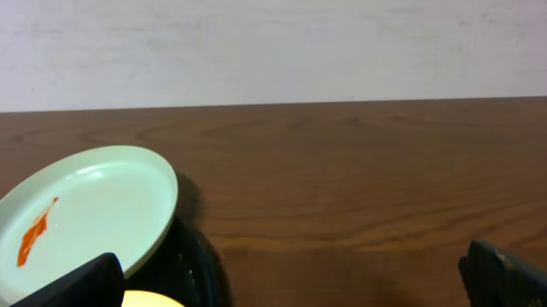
(1) Looking at this photo, what's the depth of the surface at (380, 183)?
Solution: ~405 mm
(2) Is it more than 1000 mm from the camera to the surface at (49, 18)? Write 1 for yes and 0 for no.
Solution: 0
(3) Can you measure the surface at (49, 18) to the surface at (380, 183)?
Solution: ~568 mm
(4) depth of the surface at (121, 54)
Solution: ~588 mm
(5) Let me know the depth of the surface at (10, 123).
Solution: ~612 mm
(6) How far is the surface at (290, 58) from me, looking through this camera?
Solution: ~587 mm
